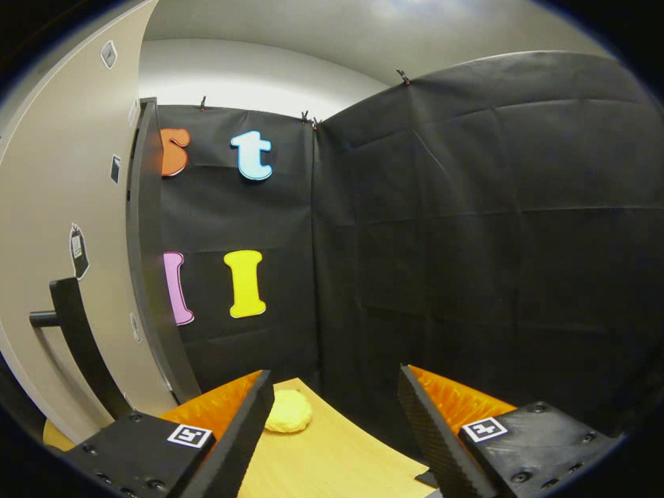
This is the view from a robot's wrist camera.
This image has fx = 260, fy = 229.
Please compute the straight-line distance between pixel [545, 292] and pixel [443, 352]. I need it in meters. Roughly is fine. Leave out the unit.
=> 0.39
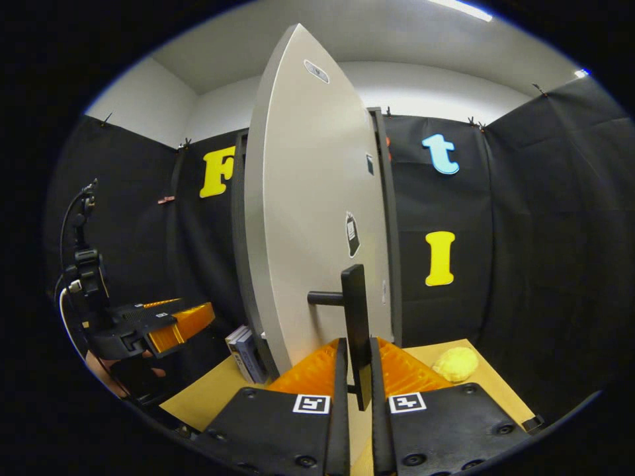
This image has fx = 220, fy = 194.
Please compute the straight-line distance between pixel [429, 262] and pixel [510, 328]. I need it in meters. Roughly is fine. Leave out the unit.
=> 0.67
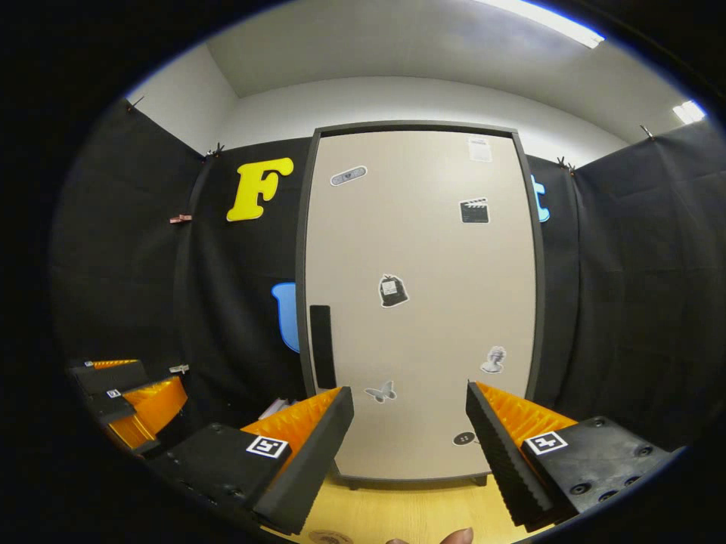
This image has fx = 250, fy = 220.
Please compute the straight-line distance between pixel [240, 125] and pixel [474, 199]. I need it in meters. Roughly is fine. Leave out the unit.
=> 1.26
